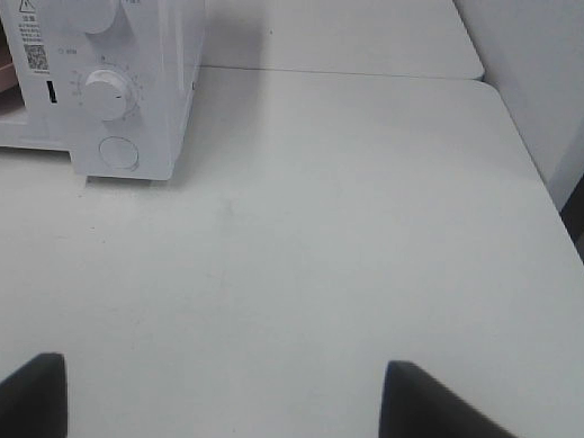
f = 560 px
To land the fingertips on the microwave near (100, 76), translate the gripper 92 millimeters left, 43 millimeters up and 354 millimeters forward.
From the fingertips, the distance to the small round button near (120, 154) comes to 404 millimeters.
